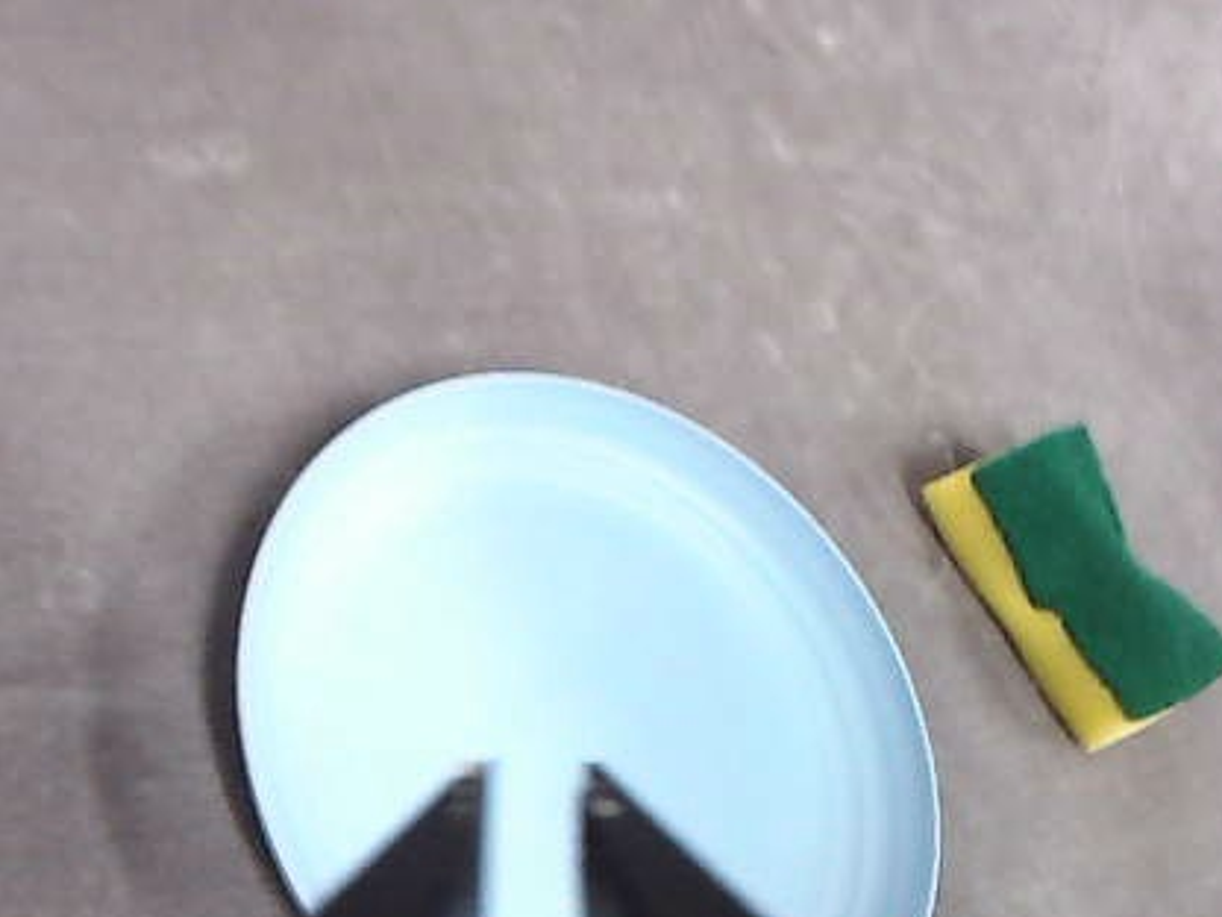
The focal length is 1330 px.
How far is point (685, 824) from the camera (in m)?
0.360
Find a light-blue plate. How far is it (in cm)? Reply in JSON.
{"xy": [521, 574], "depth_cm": 37.5}
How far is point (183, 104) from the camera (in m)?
0.406
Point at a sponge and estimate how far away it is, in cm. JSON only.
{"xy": [1114, 642], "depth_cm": 43.2}
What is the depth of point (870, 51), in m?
0.607
